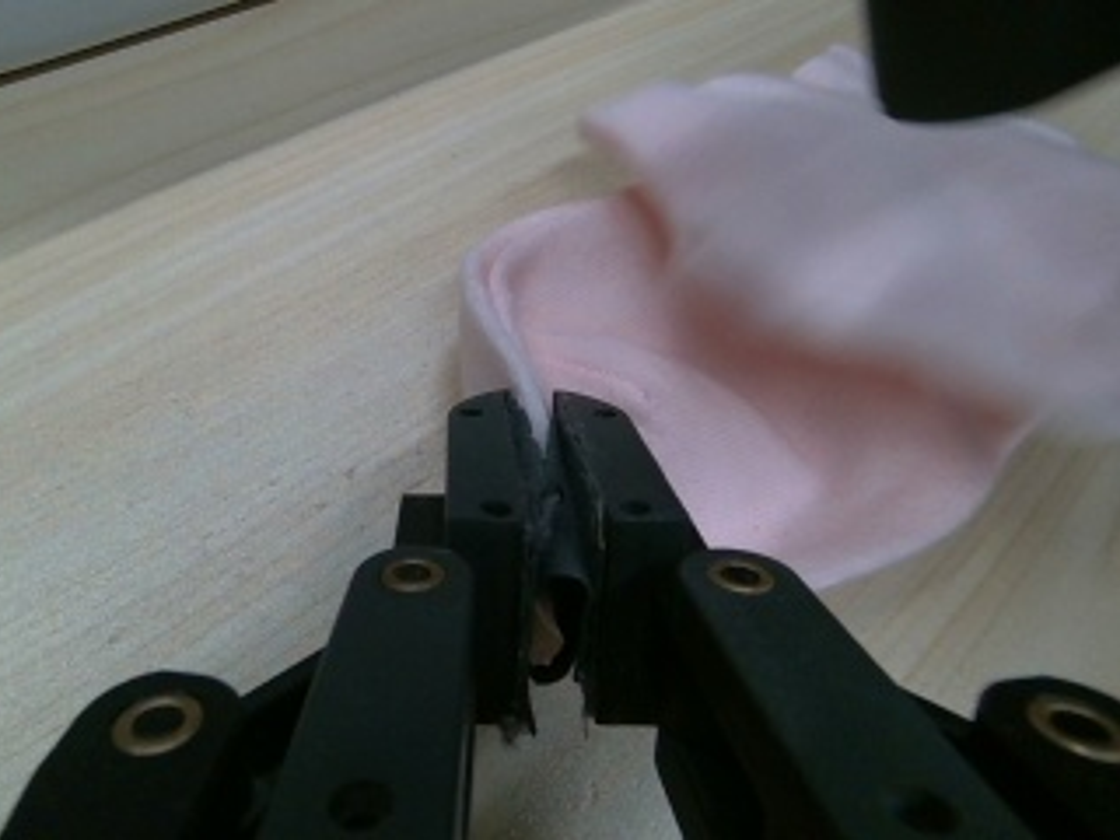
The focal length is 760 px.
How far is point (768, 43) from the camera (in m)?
0.198
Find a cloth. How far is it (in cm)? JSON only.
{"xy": [810, 334], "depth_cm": 12.2}
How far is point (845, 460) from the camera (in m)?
0.113
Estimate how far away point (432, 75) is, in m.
0.170
